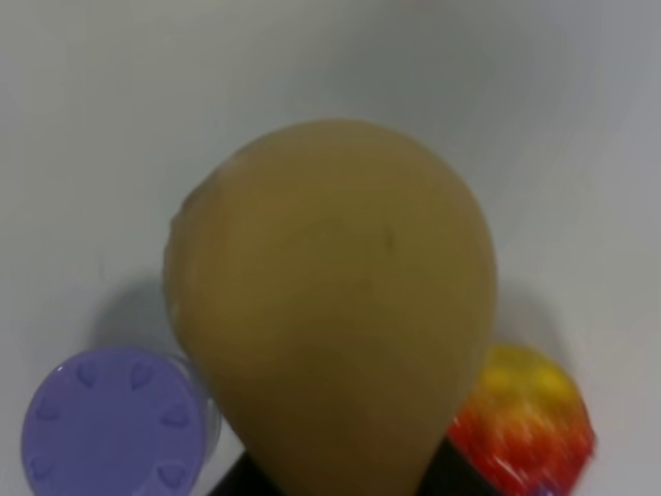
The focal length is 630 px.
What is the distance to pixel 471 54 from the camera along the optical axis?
0.996 feet

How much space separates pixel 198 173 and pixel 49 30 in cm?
10.7

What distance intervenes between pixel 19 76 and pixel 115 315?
129mm

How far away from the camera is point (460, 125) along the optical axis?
0.299 meters

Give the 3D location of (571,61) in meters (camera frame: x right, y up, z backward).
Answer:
(0.113, 0.089, -0.301)

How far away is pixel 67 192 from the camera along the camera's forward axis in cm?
30.3

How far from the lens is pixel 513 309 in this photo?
11.16 inches

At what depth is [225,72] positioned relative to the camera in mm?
308

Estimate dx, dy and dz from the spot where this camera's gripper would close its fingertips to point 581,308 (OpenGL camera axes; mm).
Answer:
(109, 3, -163)

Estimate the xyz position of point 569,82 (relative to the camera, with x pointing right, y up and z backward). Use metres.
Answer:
(0.111, 0.079, -0.299)

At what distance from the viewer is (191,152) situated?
0.303m

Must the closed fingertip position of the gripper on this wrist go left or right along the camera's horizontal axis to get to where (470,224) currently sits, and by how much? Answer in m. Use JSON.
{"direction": "right", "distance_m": 0.061}

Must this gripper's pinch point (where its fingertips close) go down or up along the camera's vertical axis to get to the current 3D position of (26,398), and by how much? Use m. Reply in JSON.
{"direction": "down", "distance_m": 0.038}

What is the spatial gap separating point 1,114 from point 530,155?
0.255 meters

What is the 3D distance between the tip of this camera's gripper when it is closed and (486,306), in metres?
0.176

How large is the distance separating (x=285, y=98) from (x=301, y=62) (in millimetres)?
20

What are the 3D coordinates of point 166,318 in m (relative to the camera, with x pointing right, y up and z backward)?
(-0.076, -0.032, -0.290)

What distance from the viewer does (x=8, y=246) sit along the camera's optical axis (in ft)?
0.983

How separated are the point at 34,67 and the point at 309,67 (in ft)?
0.446

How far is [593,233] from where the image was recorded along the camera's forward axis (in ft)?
0.944

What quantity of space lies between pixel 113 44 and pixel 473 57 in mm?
176

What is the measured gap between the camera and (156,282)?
29.4 centimetres
